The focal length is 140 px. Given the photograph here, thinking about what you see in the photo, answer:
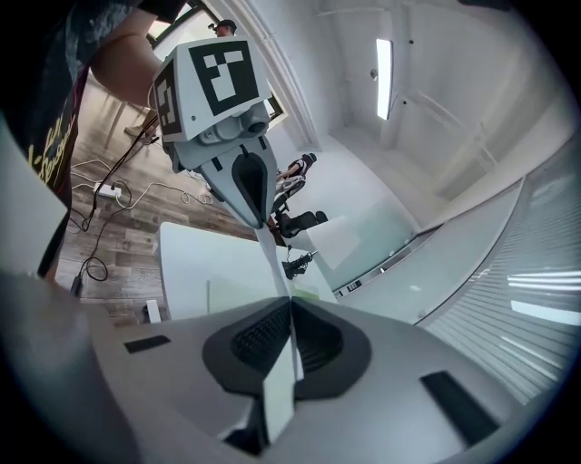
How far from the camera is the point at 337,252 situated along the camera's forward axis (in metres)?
0.526

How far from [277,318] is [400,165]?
11.447 feet

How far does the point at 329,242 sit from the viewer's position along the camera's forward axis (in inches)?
20.96

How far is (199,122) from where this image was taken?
0.198 ft

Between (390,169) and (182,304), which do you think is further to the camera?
(390,169)

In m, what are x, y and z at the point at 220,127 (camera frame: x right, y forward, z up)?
(-0.057, 0.087, 0.081)

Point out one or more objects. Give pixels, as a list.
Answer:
- sheet (276, 389)

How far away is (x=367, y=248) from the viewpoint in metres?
2.200

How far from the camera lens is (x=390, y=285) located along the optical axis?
94.1cm

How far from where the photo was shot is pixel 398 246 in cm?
202.9

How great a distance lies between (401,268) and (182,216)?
226.1 cm

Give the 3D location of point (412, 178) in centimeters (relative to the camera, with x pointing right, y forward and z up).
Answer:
(247.0, 215.3, 102.5)

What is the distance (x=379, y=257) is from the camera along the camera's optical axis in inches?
82.48

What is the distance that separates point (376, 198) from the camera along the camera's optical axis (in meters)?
2.332

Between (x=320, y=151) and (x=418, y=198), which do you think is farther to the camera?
(x=320, y=151)

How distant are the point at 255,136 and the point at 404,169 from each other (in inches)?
133.86

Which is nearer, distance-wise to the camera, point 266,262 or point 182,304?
point 182,304

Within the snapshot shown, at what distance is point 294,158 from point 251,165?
11.277ft
